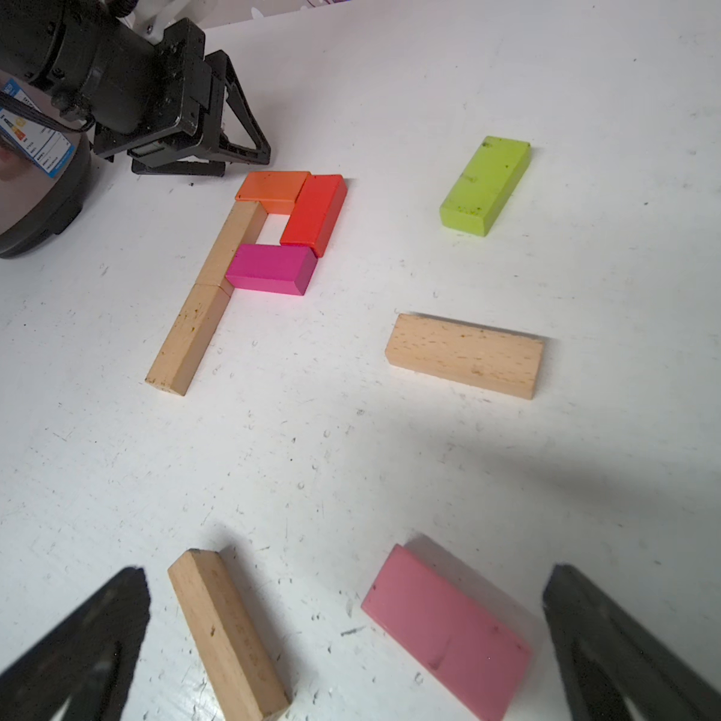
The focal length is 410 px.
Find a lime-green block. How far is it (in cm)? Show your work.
Pixel: (486, 185)
Opposite edges: (457, 231), (513, 139)
Size in pixels = sqrt((513 - 457)**2 + (231 - 139)**2) = 108 px
Real size ~ 6.4 cm
Depth = focal length * real size / size in pixels = 410 * 6.4 / 108 = 24.3 cm
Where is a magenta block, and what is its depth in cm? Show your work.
Pixel: (270, 268)
Opposite edges: (269, 292), (274, 245)
Size in pixels = sqrt((274 - 269)**2 + (292 - 245)**2) = 47 px
Real size ~ 3.1 cm
Depth = focal length * real size / size in pixels = 410 * 3.1 / 47 = 27.0 cm
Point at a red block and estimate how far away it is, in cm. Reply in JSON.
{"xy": [314, 212], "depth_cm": 28.6}
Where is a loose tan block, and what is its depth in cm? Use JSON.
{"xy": [225, 630], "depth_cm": 17.5}
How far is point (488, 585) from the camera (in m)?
0.17
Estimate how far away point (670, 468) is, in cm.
16.7
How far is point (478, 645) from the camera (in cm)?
15.1
